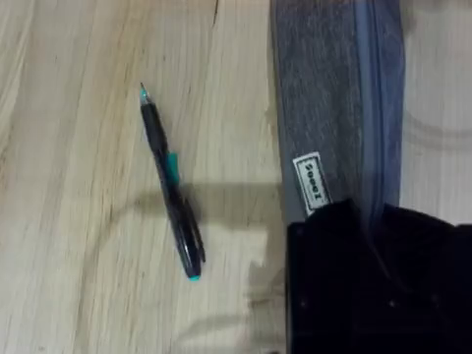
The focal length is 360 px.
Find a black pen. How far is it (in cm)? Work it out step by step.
Position in the image: (171, 184)
Opposite edges: (149, 97), (198, 277)
Span in the image = √((198 - 149)² + (277 - 97)²) = 187 px
Physical span ≈ 13.7 cm
Distance = focal length × physical span / span in the image = 360 × 13.7 / 187 = 26.4 cm
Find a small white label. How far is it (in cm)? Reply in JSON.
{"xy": [311, 184], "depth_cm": 20.0}
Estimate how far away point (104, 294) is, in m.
0.250
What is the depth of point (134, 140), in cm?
26.4
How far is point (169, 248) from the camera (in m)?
0.256
